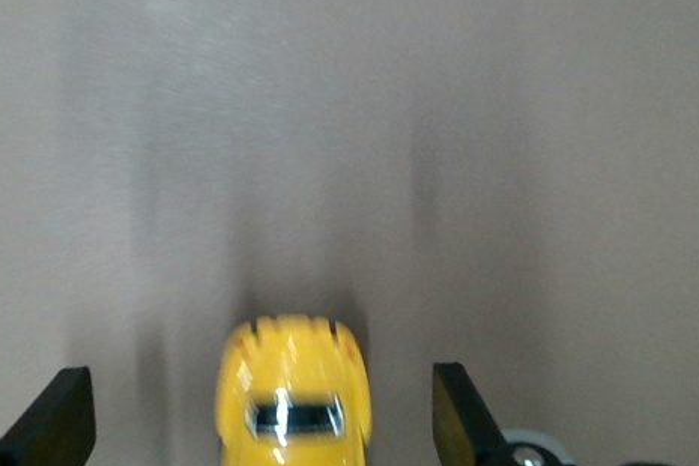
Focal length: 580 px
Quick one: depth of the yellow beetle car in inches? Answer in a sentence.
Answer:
The z-distance from the camera to the yellow beetle car is 5.9 in.
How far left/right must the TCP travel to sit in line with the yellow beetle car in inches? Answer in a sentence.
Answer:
Laterally, the yellow beetle car lies away from the gripper tips by 0.3 in to the right.
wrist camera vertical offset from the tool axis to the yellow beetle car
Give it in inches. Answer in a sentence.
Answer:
According to the wrist camera, the yellow beetle car sits relative to the claw's center line at 0.2 in down.
